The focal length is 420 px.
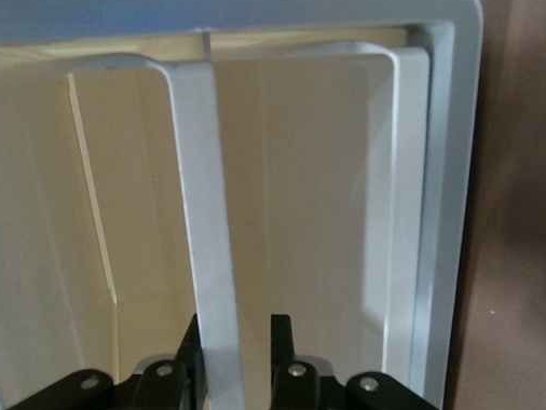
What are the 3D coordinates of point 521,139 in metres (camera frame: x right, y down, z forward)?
(0.075, -0.020, 0.126)

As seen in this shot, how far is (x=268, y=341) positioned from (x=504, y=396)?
16.3cm

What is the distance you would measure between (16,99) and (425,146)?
161mm

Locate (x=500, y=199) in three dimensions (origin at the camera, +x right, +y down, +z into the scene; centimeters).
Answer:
(7.4, -0.2, 13.6)

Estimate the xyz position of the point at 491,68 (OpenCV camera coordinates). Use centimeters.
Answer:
(6.9, -4.3, 13.2)

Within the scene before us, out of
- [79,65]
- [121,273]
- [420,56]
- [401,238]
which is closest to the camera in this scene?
[79,65]

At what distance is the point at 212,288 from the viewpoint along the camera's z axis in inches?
4.82

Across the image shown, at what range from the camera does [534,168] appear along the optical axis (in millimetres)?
123

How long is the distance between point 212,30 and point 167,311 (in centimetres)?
37.0

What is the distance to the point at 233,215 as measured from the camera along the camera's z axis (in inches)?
11.37

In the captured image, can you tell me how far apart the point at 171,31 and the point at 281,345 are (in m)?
0.10

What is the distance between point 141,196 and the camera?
1.328ft

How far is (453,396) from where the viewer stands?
171 millimetres

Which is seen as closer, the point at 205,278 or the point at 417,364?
the point at 205,278

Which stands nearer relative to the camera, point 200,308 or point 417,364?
point 200,308

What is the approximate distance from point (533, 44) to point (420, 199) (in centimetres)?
5.6

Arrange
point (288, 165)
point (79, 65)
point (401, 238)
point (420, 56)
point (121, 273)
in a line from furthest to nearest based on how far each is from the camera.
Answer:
point (121, 273)
point (288, 165)
point (401, 238)
point (420, 56)
point (79, 65)

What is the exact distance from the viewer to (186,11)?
9.3cm

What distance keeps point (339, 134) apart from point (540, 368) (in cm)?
11.2

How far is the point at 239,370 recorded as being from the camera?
0.14m

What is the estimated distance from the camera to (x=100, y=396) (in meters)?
0.11

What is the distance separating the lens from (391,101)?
0.444ft
